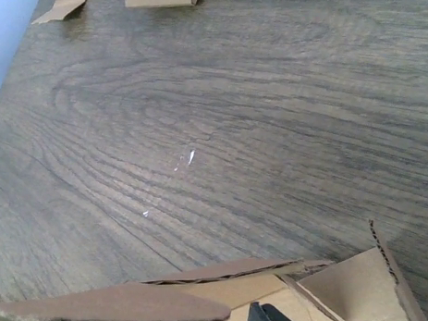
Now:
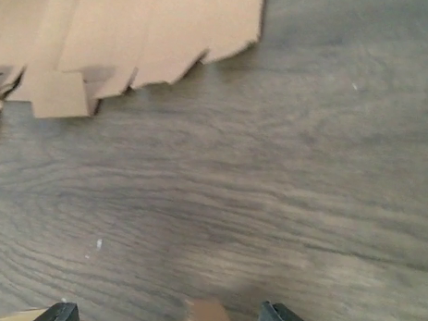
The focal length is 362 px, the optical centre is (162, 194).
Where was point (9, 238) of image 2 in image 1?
[88, 142]
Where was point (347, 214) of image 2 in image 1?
out of view
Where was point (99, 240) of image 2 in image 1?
[191, 152]
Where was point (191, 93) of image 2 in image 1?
out of view
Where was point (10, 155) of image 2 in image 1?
[94, 53]
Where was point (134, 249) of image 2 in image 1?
[235, 166]
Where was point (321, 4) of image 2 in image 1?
out of view
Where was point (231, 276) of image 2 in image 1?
[369, 211]
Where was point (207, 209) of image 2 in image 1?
[343, 125]
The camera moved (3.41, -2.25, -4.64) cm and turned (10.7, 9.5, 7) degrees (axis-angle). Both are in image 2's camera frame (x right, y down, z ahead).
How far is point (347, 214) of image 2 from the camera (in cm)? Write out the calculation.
Match in image 1: out of view, so can't triangulate
Estimated depth ≈ 22.7 cm
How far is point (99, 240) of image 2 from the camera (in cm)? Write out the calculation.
Match in image 1: (191, 152)
Lens distortion: small
Corrected for the turn = (191, 152) rotated by (-10.7, -9.5, -7) degrees = (130, 220)
Parallax in x = 130 − 99 = 31 px
Pixels from centre = 130 − 162 = -32 px
Depth = (focal length × move right − pixels from centre × move ahead) ÷ parallax = (362 × 3.41 − (-32) × (-4.64)) ÷ 31 = (1234.42 − 148.48) ÷ 31 = 1085.94 ÷ 31 = 35.0 cm
